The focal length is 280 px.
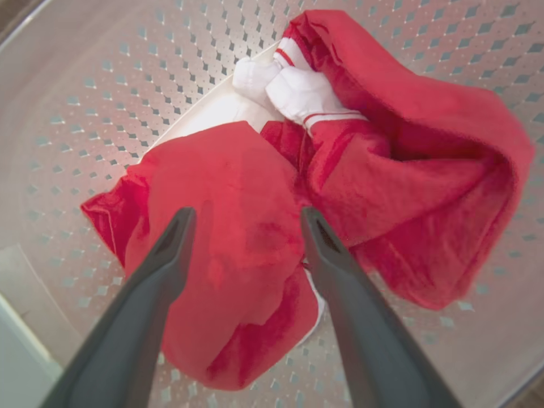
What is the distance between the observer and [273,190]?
145 mm

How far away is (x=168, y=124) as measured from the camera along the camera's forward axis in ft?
0.719

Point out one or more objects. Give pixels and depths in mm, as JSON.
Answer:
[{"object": "basket", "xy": [9, 114], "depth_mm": 110}, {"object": "clothing", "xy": [235, 187], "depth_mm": 144}]

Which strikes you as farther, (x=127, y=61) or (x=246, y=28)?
(x=246, y=28)

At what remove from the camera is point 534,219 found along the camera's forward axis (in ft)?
0.482

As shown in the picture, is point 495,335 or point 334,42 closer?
point 495,335

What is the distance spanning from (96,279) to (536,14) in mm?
273

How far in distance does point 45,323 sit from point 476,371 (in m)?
0.185

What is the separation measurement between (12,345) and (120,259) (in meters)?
0.076

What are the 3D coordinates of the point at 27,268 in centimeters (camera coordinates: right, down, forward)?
(-11.2, 3.0, 11.9)

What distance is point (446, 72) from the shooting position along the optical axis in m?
0.197

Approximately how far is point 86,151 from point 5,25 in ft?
0.264

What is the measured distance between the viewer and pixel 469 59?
179mm

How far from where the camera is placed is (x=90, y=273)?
150mm

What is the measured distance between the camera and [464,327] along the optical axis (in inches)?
5.36

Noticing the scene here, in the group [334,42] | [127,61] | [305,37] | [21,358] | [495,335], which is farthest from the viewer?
[305,37]

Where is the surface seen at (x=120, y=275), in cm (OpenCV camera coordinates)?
(-9.3, 4.4, 16.6)

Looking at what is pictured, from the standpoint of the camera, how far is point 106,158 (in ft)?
0.597
